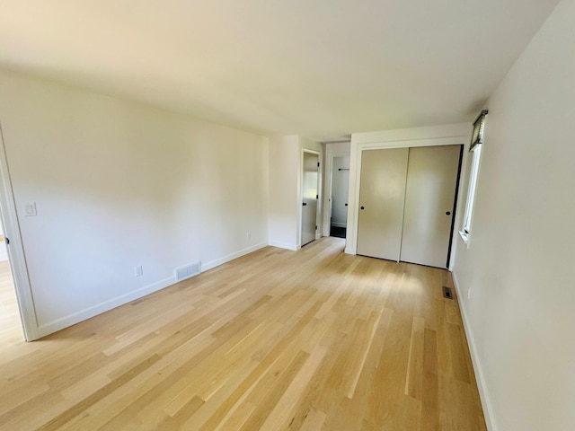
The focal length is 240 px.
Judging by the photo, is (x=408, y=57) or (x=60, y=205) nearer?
(x=408, y=57)

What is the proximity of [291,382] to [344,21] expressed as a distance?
224cm

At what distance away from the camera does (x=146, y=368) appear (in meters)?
1.80

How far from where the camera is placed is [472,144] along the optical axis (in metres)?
2.88

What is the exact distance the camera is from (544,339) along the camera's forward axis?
3.07 feet

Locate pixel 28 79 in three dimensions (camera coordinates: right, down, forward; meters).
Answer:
(-2.11, -1.11, 1.94)

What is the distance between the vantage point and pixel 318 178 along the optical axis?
17.4 ft

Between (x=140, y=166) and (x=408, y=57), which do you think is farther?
(x=140, y=166)

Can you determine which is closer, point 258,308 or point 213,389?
point 213,389

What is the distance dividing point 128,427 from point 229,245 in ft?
9.27

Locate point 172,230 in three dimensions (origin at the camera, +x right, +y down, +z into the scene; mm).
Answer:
(-1514, 196, 3152)

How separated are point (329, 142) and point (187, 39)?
4.18 metres

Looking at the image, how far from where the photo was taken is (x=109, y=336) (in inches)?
85.1

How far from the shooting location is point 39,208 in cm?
207

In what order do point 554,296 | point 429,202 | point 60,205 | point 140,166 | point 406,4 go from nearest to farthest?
point 554,296 < point 406,4 < point 60,205 < point 140,166 < point 429,202

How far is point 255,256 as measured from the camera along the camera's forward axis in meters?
4.38

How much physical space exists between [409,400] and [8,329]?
3.43 metres

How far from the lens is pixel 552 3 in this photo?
1.07 m

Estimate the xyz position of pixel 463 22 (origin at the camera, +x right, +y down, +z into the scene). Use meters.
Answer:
(0.89, -0.98, 1.21)

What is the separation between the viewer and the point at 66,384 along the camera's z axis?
5.45 feet

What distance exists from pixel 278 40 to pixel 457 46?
1.08 m

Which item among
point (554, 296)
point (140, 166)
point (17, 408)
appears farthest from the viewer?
point (140, 166)

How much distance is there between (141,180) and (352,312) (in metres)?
2.79
